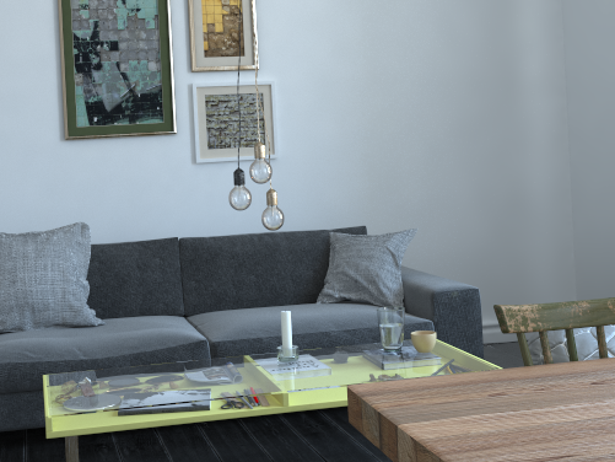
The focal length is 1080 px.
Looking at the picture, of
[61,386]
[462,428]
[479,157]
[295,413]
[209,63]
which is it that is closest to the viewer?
[462,428]

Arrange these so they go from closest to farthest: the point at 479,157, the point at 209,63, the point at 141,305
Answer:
the point at 141,305
the point at 209,63
the point at 479,157

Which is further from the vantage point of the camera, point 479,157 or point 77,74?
point 479,157

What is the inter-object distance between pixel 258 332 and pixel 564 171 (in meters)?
2.37

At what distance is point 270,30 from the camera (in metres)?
5.57

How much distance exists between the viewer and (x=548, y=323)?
2.00 m

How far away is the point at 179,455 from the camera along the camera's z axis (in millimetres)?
4093

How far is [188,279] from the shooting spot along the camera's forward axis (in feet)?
16.9

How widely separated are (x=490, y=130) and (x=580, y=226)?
724 millimetres

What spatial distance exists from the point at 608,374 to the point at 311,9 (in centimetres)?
404

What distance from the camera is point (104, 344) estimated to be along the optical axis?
440 centimetres

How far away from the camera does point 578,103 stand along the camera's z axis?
588cm

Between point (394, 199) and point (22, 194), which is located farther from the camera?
point (394, 199)

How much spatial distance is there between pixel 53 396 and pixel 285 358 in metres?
7.67

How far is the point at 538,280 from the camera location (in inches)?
238

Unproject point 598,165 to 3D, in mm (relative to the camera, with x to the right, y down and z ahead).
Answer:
(1537, -350, 5736)

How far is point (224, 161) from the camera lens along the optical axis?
5.55m

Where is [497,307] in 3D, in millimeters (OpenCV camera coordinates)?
(338, 135, 1943)

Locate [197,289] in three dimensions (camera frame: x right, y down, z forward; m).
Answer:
(-0.52, 0.27, 5.13)

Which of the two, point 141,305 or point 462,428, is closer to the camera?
point 462,428

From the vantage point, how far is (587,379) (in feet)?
6.02

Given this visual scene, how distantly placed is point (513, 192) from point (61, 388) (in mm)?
6453

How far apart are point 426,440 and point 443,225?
14.4 ft
